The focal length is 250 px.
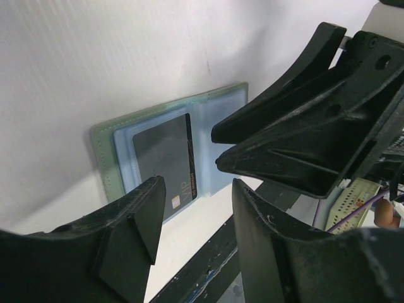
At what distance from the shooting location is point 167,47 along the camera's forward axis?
172mm

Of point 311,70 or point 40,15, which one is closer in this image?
point 40,15

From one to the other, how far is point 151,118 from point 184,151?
0.04 metres

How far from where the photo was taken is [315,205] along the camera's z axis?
619 mm

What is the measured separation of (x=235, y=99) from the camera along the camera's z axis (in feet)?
0.77

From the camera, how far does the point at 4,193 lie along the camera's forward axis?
0.423ft

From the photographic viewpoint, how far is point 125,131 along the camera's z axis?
0.534 feet

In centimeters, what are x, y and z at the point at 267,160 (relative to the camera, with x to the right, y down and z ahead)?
(4.3, 0.4, 17.1)

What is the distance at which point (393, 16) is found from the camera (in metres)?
0.14

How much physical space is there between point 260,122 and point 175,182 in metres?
0.09

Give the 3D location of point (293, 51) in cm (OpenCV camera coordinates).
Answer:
(10.8, -12.5, 30.0)

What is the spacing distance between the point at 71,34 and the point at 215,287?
1.131ft

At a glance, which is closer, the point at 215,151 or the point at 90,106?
the point at 90,106

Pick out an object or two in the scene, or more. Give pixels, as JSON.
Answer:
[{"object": "holder", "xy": [213, 121]}]

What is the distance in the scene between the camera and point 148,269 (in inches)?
4.47

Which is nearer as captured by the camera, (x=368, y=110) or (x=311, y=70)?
(x=368, y=110)

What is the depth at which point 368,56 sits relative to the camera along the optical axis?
137mm

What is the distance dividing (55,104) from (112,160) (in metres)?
0.05
